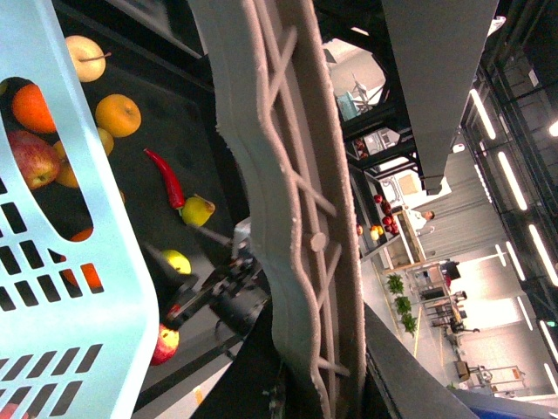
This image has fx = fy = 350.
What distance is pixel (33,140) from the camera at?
48.0 cm

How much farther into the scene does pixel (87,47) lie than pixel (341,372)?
54.1 cm

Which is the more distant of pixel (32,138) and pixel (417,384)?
pixel (32,138)

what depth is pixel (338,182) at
6.7 cm

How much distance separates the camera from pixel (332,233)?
7.0 cm

